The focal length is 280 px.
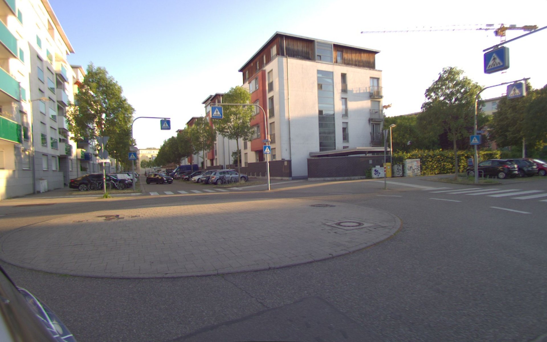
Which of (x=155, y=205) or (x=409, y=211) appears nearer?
(x=409, y=211)

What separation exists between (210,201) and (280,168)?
16938 millimetres

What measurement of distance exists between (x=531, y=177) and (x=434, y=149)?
9651 millimetres

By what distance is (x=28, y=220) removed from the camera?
9.05 m

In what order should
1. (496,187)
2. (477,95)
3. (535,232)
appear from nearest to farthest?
(535,232) < (496,187) < (477,95)

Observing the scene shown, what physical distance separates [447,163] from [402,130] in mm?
5574

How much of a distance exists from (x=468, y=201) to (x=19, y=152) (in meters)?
26.8

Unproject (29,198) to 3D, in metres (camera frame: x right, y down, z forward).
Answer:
(-15.16, 1.76, 17.98)

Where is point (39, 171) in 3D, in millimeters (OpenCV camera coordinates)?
(-19220, 141, 23757)

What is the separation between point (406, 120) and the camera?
31.0 meters

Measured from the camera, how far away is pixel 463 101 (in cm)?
1877

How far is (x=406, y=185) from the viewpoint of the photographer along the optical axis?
18814 mm

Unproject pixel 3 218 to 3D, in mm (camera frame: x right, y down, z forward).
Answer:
(-9766, 1719, 10436)

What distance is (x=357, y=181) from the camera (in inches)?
869

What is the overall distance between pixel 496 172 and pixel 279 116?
62.6ft

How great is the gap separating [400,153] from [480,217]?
25.5 m

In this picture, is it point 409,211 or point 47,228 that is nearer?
point 47,228

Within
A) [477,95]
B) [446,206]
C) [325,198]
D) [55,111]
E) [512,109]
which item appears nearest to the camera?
[446,206]

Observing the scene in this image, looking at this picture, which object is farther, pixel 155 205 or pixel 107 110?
pixel 107 110

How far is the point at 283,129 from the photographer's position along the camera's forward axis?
96.8 ft

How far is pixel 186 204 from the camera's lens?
1267 centimetres

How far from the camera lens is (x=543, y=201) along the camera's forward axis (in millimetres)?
10341

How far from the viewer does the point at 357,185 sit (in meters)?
19.9
